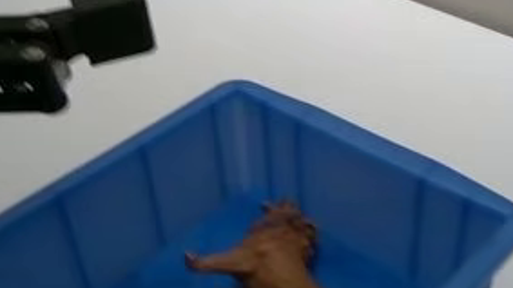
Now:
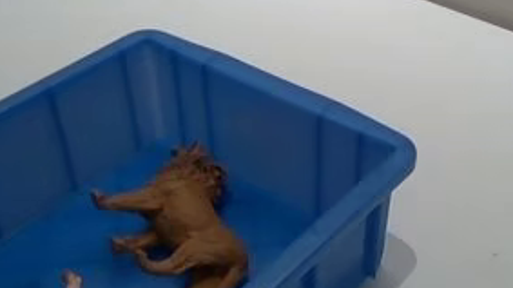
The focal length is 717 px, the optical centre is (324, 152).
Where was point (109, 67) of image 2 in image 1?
[200, 122]
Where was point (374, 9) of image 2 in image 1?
[459, 51]
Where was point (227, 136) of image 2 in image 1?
[319, 193]
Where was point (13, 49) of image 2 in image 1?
[97, 94]
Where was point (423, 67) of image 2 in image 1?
out of view
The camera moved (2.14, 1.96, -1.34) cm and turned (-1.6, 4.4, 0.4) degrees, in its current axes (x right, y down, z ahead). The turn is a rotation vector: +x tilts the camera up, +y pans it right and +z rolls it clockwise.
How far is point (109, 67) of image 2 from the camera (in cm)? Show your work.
Same point in image 1: (200, 122)
Lens distortion: small
Without the rotation = (200, 122) rotated by (1.6, -4.4, -0.4) degrees = (142, 102)
Shift in y = 102 − 67 = 35 px
Pixels from centre = 102 − 152 = -50 px
Depth = (focal length × move down − pixels from centre × move ahead) ÷ shift = (717 × 1.96 − (-50) × (-1.34)) ÷ 35 = (1405.32 − 67) ÷ 35 = 1338.32 ÷ 35 = 38.2 cm
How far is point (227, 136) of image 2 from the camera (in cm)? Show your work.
Same point in image 1: (319, 193)
Lens distortion: small
Without the rotation = (319, 193) rotated by (1.6, -4.4, -0.4) degrees = (264, 173)
Shift in x = 264 − 227 = 37 px
Pixels from centre = 264 − 324 = -60 px
Depth = (focal length × move right − pixels from centre × move ahead) ÷ shift = (717 × 2.14 − (-60) × (-1.34)) ÷ 37 = (1534.38 − 80.4) ÷ 37 = 1453.98 ÷ 37 = 39.3 cm
